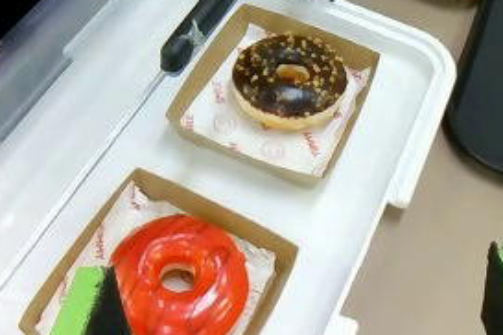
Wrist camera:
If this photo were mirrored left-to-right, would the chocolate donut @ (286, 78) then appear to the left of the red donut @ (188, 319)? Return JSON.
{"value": "yes"}
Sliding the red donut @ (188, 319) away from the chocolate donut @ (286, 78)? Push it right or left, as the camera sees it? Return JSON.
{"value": "left"}
